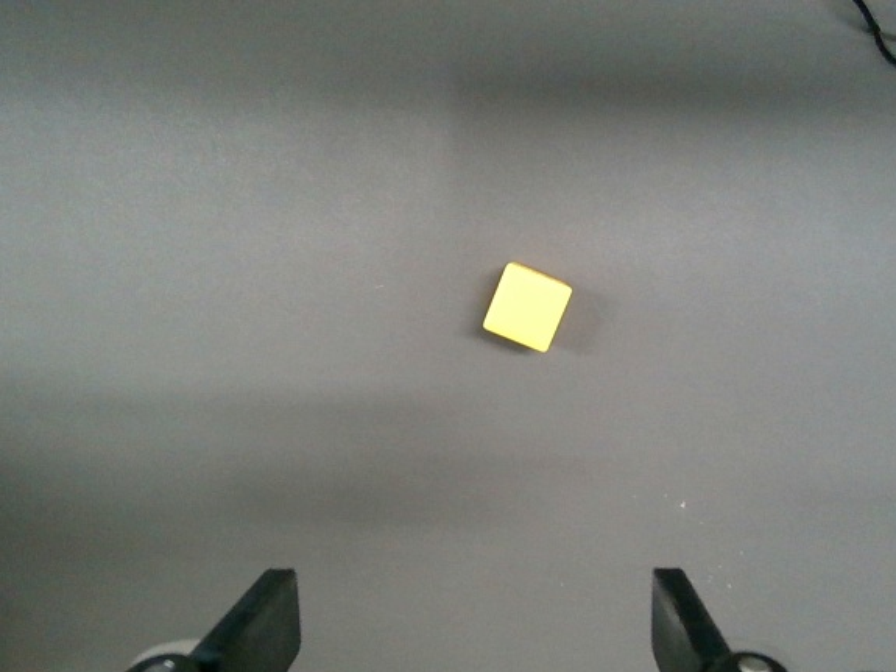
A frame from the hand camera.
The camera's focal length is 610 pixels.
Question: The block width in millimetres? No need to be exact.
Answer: 54 mm

